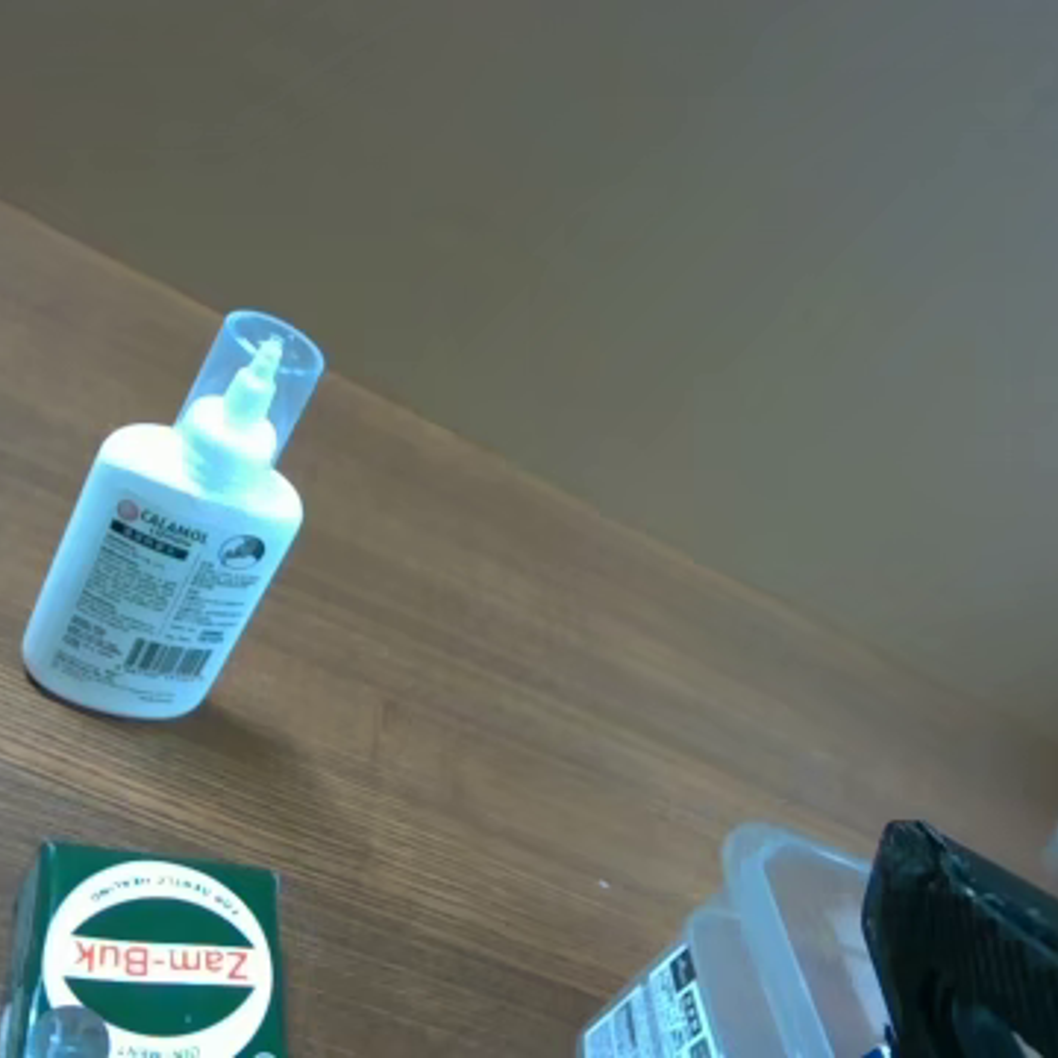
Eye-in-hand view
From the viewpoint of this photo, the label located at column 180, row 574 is 28.1 cm away.
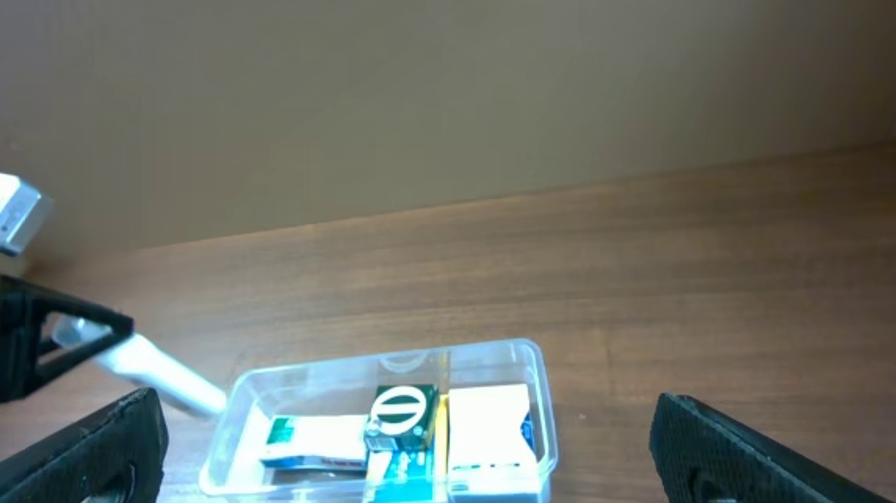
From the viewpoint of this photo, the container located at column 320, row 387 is 54.0 cm away.
